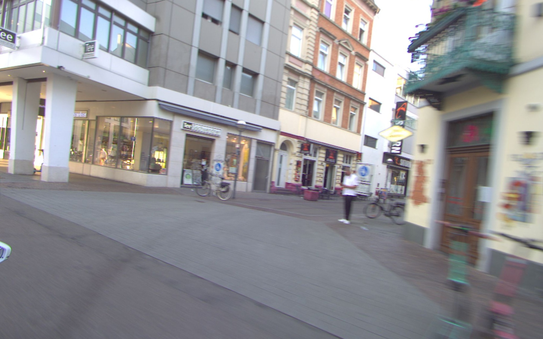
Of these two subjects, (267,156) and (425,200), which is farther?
(267,156)

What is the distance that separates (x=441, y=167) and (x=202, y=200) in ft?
28.1

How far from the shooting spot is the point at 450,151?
6727 mm

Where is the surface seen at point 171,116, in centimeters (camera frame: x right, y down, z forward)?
(-512, -294, 1413)

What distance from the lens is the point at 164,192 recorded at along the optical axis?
12901 millimetres

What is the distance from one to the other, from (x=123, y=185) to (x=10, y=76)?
6.52 metres

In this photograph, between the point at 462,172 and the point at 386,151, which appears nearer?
the point at 462,172

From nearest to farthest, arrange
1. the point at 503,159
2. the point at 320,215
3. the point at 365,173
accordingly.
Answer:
the point at 503,159 → the point at 365,173 → the point at 320,215

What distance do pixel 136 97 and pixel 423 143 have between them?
12.7 meters

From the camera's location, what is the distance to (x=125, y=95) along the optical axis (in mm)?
13359

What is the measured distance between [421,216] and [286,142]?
1363 cm

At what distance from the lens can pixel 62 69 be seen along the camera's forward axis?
401 inches

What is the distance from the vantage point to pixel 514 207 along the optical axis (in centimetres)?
489

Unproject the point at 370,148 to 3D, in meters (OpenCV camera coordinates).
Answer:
(9.57, -2.67, 27.20)

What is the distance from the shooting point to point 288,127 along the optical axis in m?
19.6

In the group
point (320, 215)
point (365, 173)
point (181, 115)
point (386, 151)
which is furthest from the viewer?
point (386, 151)

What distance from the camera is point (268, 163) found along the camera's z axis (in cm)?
1880

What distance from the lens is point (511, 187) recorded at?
16.4ft

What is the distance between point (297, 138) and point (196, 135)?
25.9 ft

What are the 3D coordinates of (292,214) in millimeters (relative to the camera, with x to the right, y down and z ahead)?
(731, 1366, 10666)

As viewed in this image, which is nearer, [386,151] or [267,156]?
[267,156]

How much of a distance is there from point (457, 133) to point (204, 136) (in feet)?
39.0

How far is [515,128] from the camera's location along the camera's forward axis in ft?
16.5
